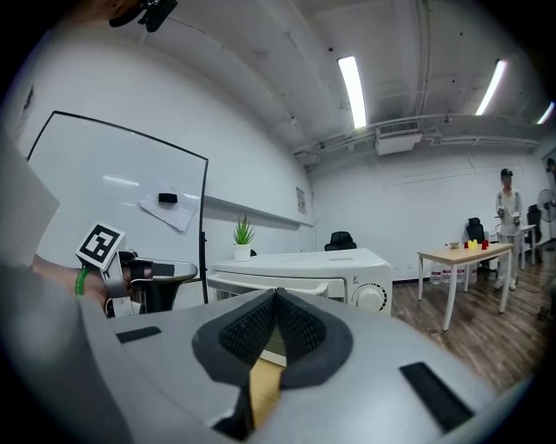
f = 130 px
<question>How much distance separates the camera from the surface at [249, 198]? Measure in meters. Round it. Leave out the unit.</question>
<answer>1.46</answer>
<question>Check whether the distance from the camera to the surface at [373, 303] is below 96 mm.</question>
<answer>No</answer>
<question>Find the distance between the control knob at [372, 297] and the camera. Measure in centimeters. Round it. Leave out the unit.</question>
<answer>15</answer>
